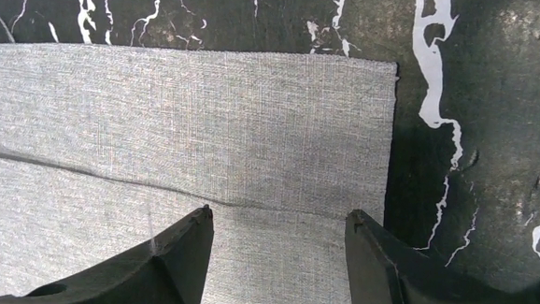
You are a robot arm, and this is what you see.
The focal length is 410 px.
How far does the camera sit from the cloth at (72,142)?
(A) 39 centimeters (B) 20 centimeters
(B)
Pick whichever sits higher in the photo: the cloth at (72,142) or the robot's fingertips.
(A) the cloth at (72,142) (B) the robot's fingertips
(A)
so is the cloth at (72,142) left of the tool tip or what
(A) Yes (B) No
(A)
